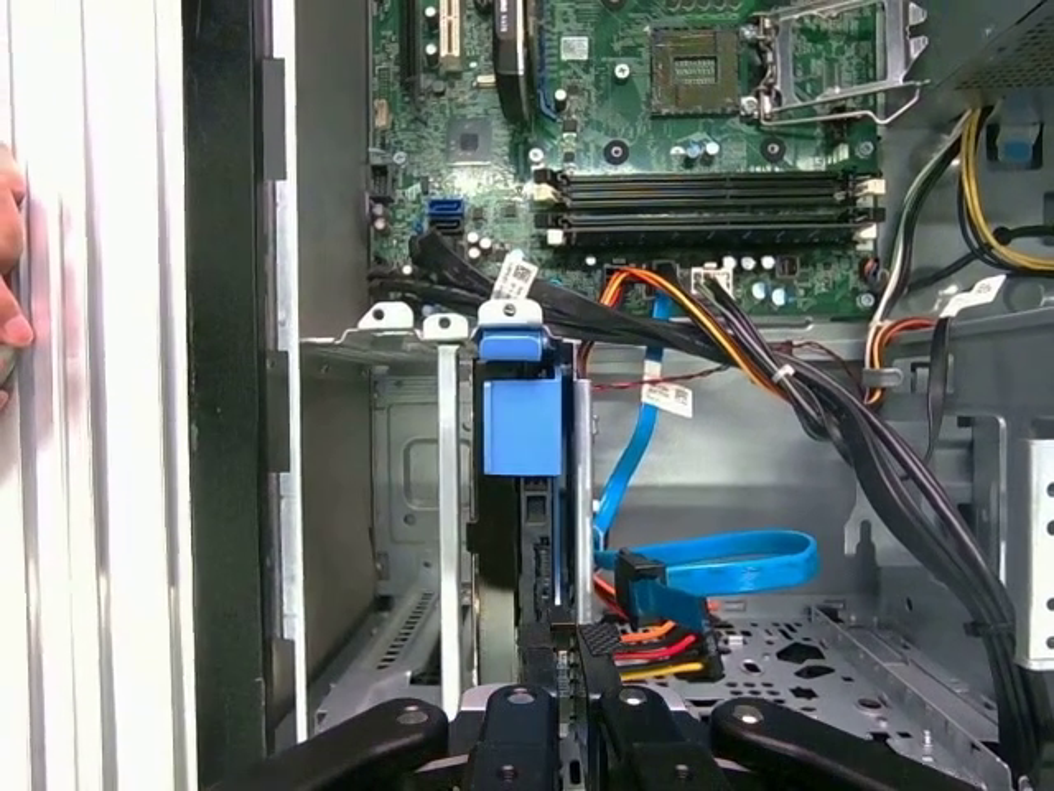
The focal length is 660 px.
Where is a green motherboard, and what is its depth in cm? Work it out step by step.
Pixel: (643, 83)
Edge pixels: (373, 159), (878, 159)
Apparent size = 878 - 373 = 505 px
Actual size ~ 24.4 cm
Depth = focal length * actual size / apparent size = 660 * 24.4 / 505 = 31.9 cm
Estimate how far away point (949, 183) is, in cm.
31.3
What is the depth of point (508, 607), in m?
0.185
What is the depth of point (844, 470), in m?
0.331
